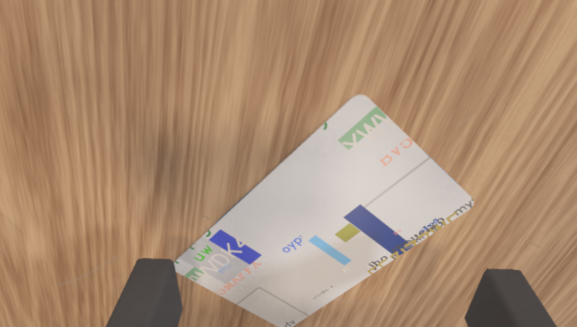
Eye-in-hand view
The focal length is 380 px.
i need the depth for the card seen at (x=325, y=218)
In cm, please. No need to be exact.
12 cm from the camera.

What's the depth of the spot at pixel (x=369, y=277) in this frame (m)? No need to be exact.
That's 0.13 m.

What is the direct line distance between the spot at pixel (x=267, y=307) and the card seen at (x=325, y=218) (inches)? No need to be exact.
The distance is about 2 in.

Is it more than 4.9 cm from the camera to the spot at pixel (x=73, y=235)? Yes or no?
Yes.

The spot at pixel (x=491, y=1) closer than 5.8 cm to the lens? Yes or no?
No.

